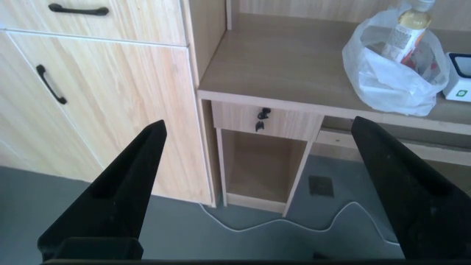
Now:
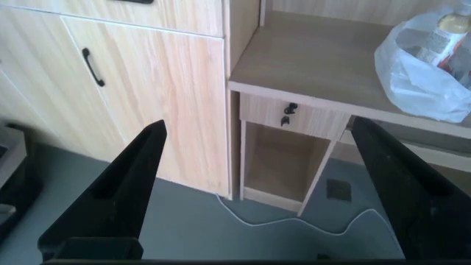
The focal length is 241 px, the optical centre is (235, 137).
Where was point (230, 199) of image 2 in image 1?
[214, 206]
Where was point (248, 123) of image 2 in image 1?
[223, 130]
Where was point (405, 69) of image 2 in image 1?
[371, 67]
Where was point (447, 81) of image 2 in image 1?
[412, 77]
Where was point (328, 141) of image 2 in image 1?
[305, 142]
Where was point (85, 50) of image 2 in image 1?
[39, 67]
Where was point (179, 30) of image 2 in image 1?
[139, 41]
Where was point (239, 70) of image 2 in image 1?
[208, 77]
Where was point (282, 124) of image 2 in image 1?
[257, 129]
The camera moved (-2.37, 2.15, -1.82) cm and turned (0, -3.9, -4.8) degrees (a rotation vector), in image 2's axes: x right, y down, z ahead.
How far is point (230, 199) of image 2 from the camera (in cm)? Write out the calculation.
Match in image 1: (214, 206)
Lens distortion: small
Corrected for the turn = (214, 206) rotated by (0, 3.9, 4.8) degrees = (225, 204)
Disparity in x = 225 - 230 = -5 px, too small to triangulate
Depth ≈ 106.6 cm
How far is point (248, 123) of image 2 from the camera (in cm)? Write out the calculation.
Match in image 1: (223, 130)
Lens distortion: small
Corrected for the turn = (223, 130) rotated by (0, 3.9, 4.8) degrees = (240, 130)
Disparity in x = 240 - 248 = -8 px, too small to triangulate
Depth ≈ 75.8 cm
